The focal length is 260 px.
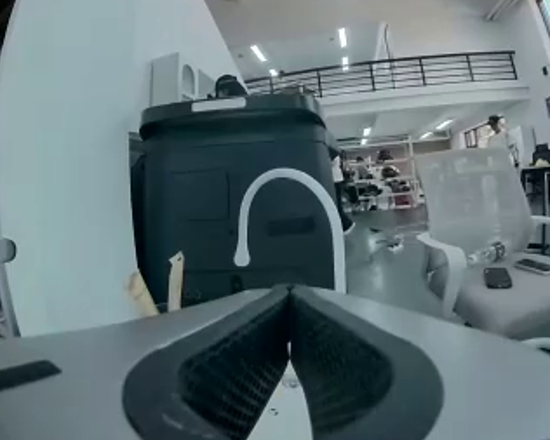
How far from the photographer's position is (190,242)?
0.660 m

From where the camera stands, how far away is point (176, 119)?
577 mm

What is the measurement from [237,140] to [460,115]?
666.6 cm

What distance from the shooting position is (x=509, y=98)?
14.081ft

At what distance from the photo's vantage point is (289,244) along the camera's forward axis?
65.8 centimetres

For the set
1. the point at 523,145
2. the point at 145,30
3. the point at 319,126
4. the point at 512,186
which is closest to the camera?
the point at 319,126

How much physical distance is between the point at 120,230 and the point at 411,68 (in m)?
6.452

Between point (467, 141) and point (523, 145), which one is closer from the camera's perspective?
point (523, 145)

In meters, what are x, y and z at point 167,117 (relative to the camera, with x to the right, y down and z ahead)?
(-0.259, -0.235, 0.569)

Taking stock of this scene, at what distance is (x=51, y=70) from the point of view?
369 millimetres

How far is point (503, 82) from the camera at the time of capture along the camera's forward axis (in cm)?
426.0

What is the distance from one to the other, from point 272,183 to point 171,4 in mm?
2560

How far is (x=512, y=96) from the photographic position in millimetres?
4253

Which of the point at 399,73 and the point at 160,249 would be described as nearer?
the point at 160,249

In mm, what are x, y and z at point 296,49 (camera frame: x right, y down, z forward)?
(497, -3990, 5311)

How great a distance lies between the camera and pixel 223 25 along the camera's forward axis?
492.9 centimetres

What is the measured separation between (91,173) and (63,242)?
159 millimetres

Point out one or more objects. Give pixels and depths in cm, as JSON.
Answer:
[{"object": "arched white faucet", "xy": [288, 173], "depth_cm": 40.9}, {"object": "white chair", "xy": [495, 218], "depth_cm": 84.3}, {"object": "black cabinet", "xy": [235, 171], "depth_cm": 63.6}]
